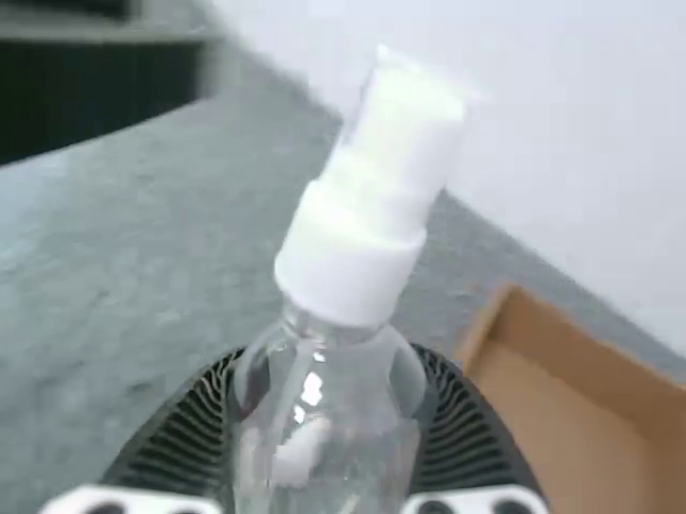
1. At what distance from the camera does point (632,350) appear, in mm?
417 mm or so.
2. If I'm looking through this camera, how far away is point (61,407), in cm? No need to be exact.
That's 25 cm.
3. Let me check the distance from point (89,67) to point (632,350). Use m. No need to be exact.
My estimate is 0.45 m.
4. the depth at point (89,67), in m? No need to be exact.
About 0.11 m.
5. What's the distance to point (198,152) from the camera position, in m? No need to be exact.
Somewhere near 0.43 m.
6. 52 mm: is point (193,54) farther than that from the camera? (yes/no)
yes
